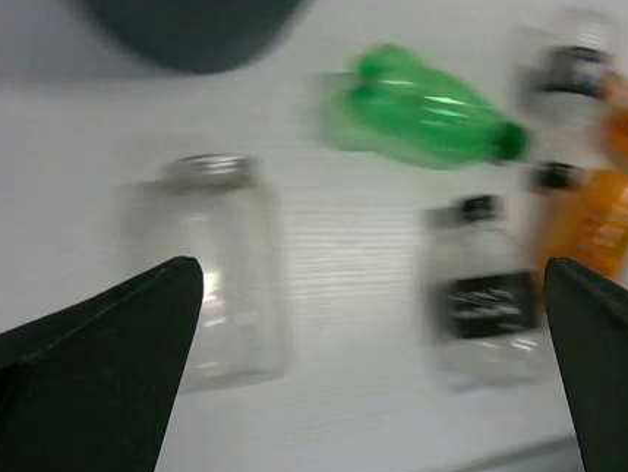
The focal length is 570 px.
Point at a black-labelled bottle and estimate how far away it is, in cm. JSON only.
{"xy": [485, 302], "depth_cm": 37.6}
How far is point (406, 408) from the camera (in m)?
0.392
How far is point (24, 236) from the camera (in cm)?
31.7
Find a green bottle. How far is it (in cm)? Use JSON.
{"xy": [426, 116], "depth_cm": 39.6}
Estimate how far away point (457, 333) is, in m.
0.391
